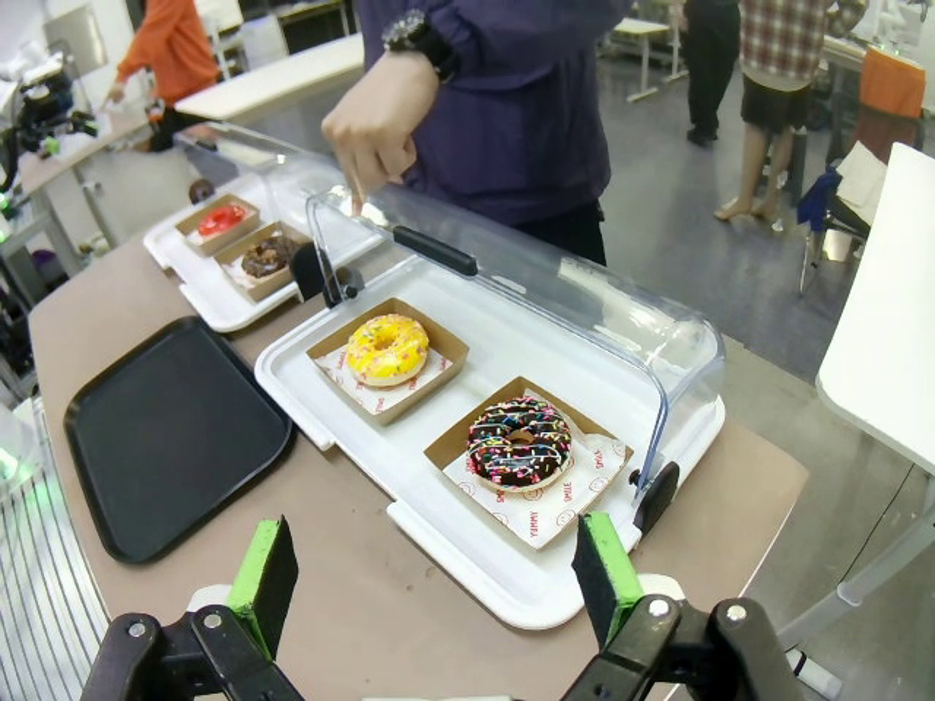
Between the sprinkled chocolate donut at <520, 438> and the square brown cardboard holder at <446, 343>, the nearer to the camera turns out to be the sprinkled chocolate donut.
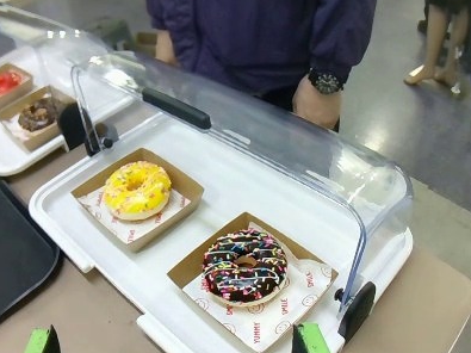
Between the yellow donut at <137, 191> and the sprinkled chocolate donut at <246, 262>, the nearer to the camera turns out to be the sprinkled chocolate donut.
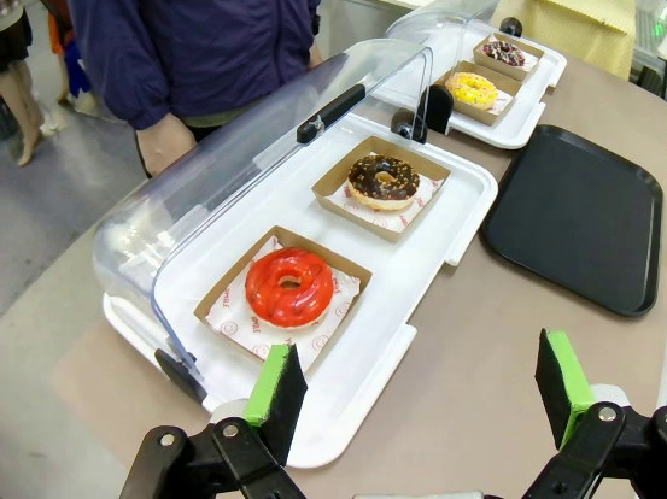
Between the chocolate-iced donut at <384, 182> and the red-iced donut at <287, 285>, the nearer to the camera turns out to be the red-iced donut.
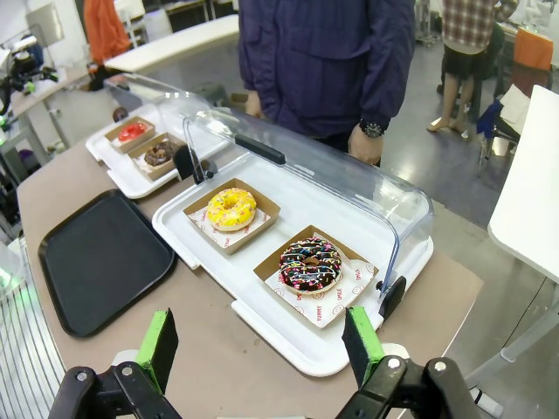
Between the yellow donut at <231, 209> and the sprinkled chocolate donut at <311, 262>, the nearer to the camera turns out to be the sprinkled chocolate donut.
